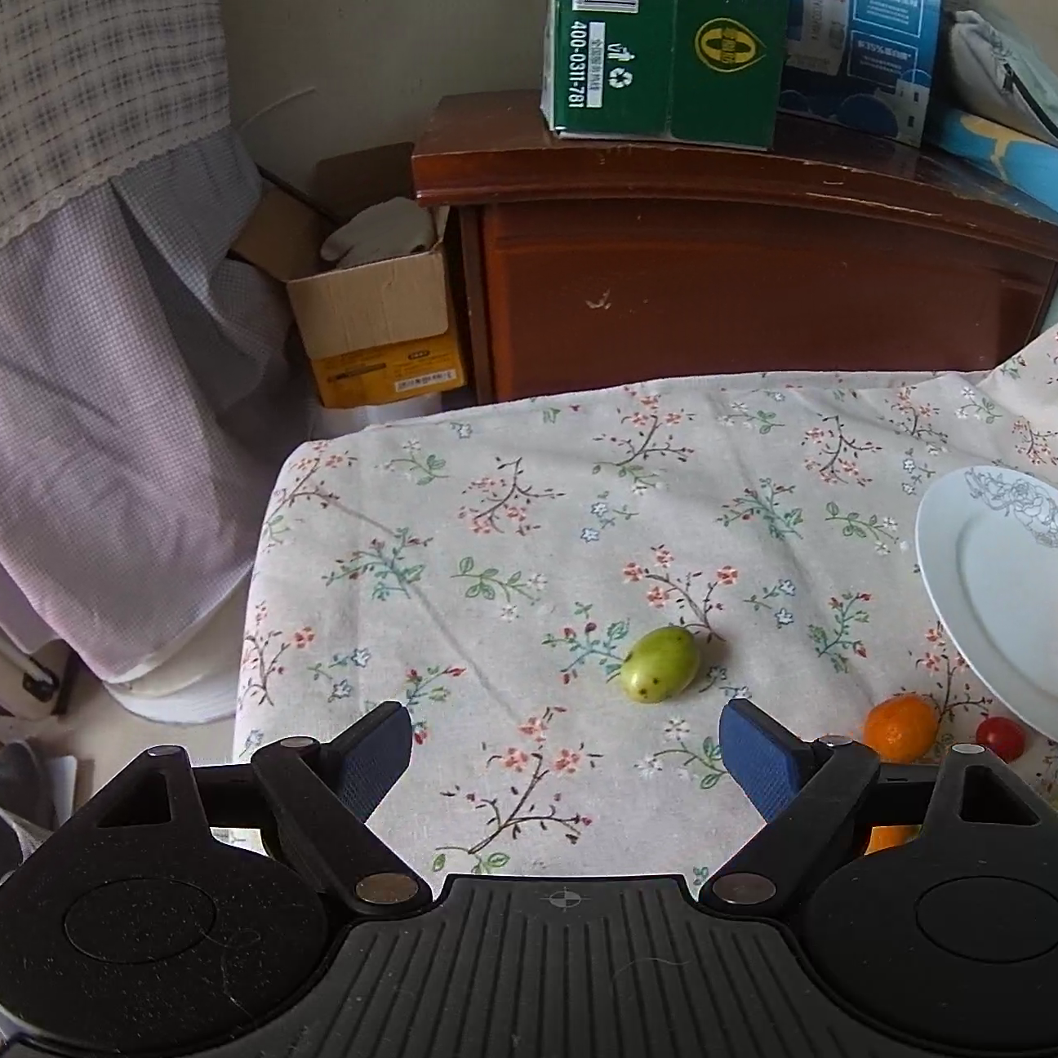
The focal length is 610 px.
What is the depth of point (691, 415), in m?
0.355
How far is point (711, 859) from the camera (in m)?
0.203
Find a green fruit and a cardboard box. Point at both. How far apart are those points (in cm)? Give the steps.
Green fruit: pixel (660, 664), depth ≈ 23.3 cm
Cardboard box: pixel (371, 310), depth ≈ 42.3 cm
Difference across the image ≈ 29.9 cm
Depth difference = 42.3 - 23.3 = 19.0 cm
Straight-line distance = √(difference across the image² + depth difference²) = √(29.9² + 19.0²) = 35.4 cm
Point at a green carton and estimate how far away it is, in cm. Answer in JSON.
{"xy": [664, 64], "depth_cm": 21.5}
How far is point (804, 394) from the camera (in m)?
0.369
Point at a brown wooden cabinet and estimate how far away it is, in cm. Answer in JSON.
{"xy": [729, 270], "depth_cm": 31.8}
